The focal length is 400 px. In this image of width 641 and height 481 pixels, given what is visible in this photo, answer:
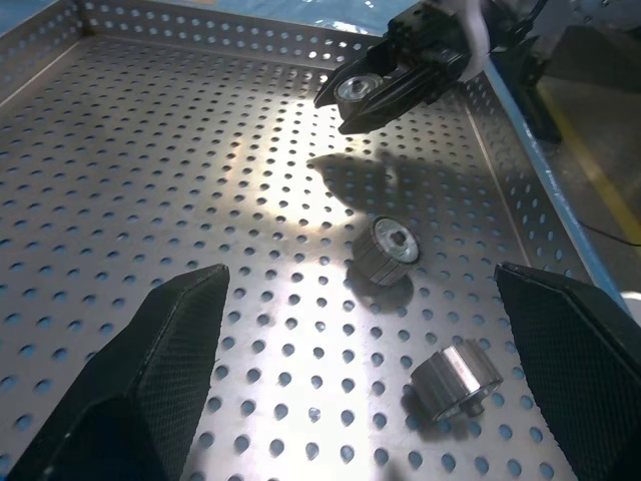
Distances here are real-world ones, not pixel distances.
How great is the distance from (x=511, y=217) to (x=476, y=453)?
171 millimetres

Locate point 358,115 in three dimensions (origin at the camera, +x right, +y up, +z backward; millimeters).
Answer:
(26, 93, -287)

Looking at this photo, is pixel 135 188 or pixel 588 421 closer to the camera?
pixel 588 421

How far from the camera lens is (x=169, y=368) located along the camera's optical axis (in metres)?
0.068

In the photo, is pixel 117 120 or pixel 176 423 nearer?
pixel 176 423

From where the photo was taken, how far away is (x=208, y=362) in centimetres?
8.7

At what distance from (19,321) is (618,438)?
0.229 metres

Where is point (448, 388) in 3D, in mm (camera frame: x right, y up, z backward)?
(53, -62, -166)

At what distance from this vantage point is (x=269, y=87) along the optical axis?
1.185ft

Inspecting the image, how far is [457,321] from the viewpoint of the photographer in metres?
0.220

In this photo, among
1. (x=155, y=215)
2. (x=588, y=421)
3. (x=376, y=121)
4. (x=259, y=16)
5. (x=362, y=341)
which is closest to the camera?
(x=588, y=421)

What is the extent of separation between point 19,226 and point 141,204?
6.7cm

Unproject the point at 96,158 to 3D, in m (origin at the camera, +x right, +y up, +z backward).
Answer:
(-0.155, 0.058, -0.268)

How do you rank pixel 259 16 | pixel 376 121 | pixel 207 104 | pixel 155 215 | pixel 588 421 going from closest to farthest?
pixel 588 421 → pixel 155 215 → pixel 376 121 → pixel 207 104 → pixel 259 16

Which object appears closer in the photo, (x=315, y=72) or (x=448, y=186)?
(x=448, y=186)

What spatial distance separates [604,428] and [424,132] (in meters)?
0.317

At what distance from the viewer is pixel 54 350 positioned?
0.587 feet

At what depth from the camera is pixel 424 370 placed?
6.84 inches

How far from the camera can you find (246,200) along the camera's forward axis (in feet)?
0.855

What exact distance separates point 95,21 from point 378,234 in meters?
0.370

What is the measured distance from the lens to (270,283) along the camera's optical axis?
0.720 feet

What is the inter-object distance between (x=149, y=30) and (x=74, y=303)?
0.310 m

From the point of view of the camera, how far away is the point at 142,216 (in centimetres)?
23.9
